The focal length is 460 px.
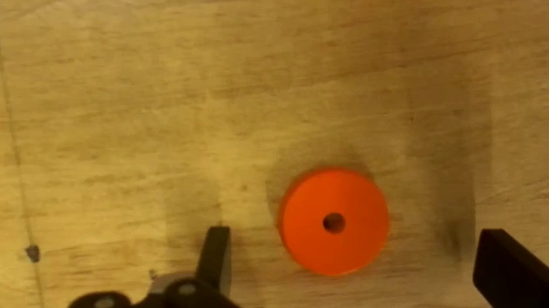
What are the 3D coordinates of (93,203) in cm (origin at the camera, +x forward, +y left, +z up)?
(15.8, 6.3, -1.7)

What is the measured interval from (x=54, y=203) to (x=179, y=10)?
78 millimetres

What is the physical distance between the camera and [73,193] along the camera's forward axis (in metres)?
0.16

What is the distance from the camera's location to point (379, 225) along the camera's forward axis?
0.500 feet

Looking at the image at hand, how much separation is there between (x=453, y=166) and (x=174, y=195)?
98 millimetres

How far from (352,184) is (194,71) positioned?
2.55 inches

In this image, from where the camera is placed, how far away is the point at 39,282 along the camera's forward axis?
0.16 meters

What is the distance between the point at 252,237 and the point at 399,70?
0.08 meters

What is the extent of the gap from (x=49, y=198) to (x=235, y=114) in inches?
2.77

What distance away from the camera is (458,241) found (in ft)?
0.55

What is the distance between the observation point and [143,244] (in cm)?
16.0

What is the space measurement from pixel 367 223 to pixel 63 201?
104 millimetres

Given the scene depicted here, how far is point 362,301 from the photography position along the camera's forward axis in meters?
0.17

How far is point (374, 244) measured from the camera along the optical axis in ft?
0.50

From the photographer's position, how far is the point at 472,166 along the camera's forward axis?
16.4 centimetres

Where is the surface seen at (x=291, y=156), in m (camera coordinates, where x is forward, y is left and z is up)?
(0.160, -0.006, -0.001)

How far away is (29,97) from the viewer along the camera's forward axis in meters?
0.15

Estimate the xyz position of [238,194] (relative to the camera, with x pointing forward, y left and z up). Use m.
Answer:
(0.161, 0.012, -0.014)
